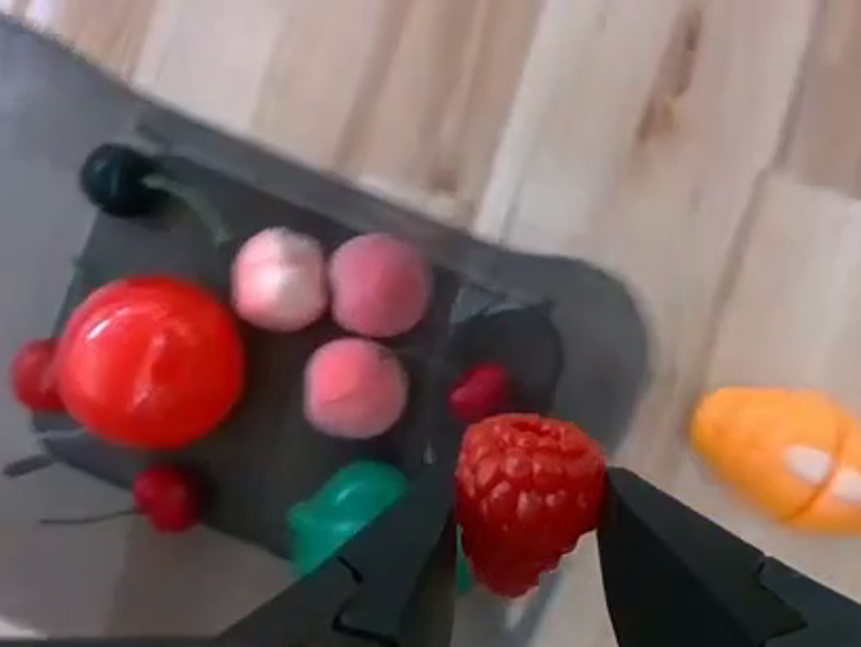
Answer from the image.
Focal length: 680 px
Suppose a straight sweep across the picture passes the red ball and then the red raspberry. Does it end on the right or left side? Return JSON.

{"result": "right"}

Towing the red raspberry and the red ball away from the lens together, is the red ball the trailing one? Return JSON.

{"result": "no"}

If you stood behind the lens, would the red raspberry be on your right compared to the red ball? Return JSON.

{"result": "yes"}

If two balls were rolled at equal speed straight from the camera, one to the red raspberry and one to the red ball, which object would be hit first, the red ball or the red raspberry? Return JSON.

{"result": "the red raspberry"}

